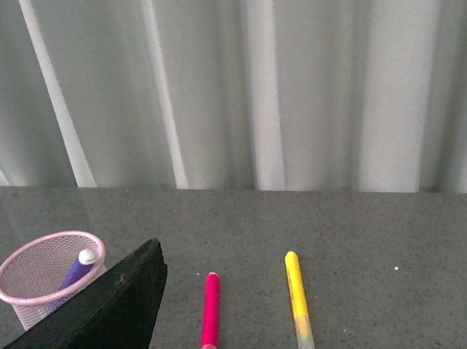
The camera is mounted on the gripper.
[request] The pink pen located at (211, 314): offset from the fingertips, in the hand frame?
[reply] Left: 9.4 centimetres, down: 28.4 centimetres, forward: 21.6 centimetres
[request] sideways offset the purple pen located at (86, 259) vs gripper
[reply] Left: 19.1 centimetres
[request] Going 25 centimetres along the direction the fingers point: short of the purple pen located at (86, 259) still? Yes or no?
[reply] No
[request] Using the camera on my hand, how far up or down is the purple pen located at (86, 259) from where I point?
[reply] Down: 18.7 centimetres
